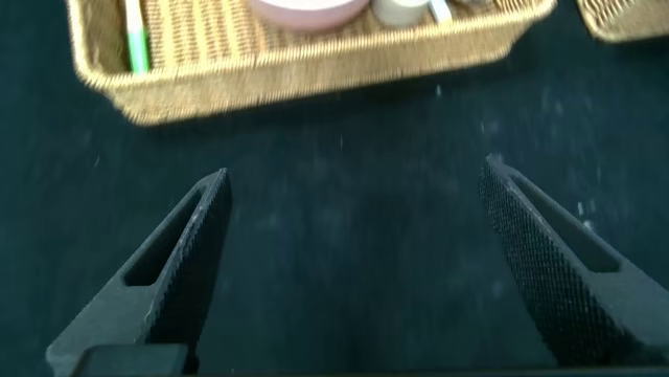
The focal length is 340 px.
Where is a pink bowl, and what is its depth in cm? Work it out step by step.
Pixel: (296, 15)
Edge pixels: (259, 15), (356, 15)
Apparent span = 356 − 259 = 97 px
Real span ≈ 8.4 cm
Depth = focal length × real span / apparent span = 340 × 8.4 / 97 = 29.4 cm
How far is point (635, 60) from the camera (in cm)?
36.5
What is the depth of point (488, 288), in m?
0.299
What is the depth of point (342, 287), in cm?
29.0
